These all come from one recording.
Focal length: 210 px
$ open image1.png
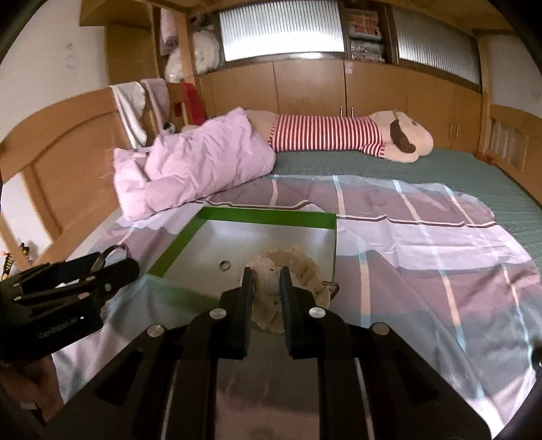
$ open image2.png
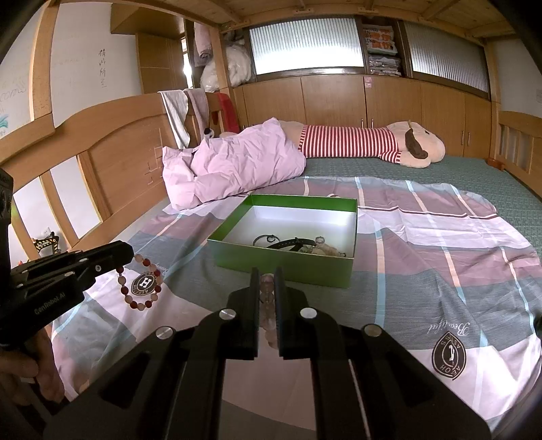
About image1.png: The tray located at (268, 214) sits 16 inches from the camera.
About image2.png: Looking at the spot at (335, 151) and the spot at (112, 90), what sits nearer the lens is the spot at (335, 151).
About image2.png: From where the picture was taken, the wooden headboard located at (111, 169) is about 21 inches away.
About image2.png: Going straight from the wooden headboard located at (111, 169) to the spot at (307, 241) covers 25 inches.
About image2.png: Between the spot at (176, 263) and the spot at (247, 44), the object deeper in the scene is the spot at (247, 44).
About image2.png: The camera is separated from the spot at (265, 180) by 29 inches.
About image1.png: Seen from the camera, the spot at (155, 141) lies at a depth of 24 inches.
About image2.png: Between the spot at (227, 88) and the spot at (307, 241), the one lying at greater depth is the spot at (227, 88).
